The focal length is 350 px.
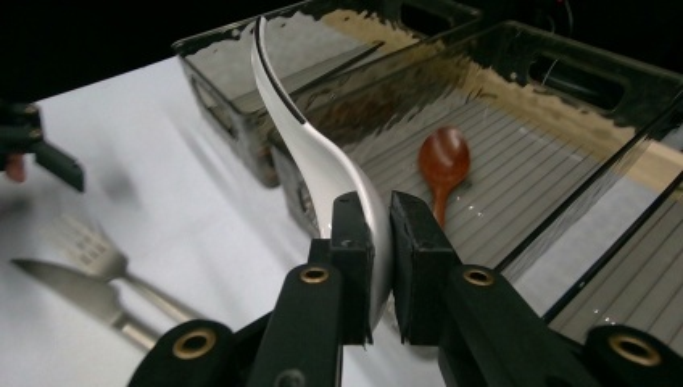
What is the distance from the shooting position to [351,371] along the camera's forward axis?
19.7 cm

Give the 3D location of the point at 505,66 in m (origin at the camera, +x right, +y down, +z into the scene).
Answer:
(0.162, -0.125, 0.344)

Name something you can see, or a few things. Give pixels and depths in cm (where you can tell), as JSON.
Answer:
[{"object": "white spoon", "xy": [298, 121]}, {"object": "reddish-brown spoon", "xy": [443, 162], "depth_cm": 28.2}]

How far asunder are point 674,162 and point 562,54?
11.8 cm

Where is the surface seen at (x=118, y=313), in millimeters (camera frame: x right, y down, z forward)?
(-145, 78, 226)

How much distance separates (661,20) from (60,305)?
1809 mm

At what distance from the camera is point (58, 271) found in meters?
0.252

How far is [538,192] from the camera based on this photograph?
0.911 feet

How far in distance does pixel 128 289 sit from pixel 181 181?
0.341 feet

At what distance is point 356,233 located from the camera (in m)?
0.078

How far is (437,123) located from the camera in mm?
346

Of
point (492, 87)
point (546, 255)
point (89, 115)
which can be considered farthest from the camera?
point (89, 115)

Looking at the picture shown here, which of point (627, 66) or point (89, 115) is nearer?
point (627, 66)

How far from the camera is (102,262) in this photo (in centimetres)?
25.4

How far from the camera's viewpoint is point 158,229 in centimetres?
27.5

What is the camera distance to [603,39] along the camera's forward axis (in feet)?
4.417

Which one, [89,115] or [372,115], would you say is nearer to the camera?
[372,115]

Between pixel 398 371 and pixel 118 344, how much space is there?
0.171m
